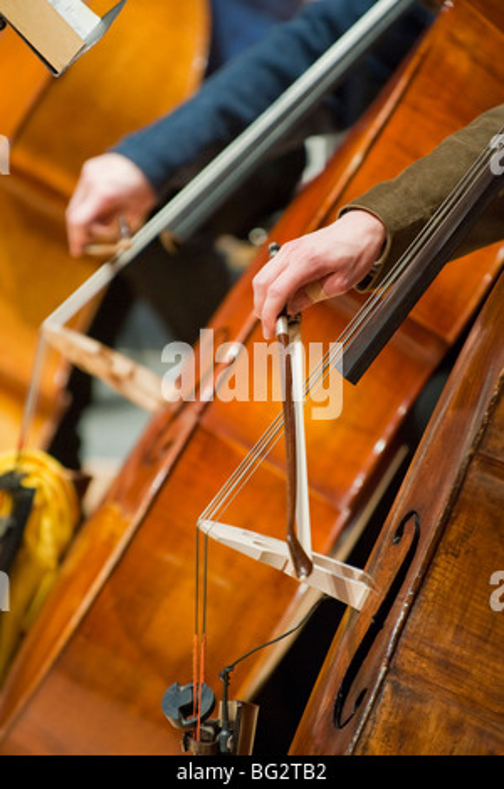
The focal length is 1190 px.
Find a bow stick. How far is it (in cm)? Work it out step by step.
Position in the image: (296, 496)
Edges: (273, 244), (306, 583)
Span in pixels = sqrt((306 - 273)^2 + (583 - 244)^2) = 341 px
Physical span ≈ 32.0 cm
Distance from the camera = focal length * physical span / span in pixels = 1190 * 32.0 / 341 = 111.7 cm
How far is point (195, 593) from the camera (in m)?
1.38
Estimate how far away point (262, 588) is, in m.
1.35
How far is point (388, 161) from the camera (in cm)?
139.5
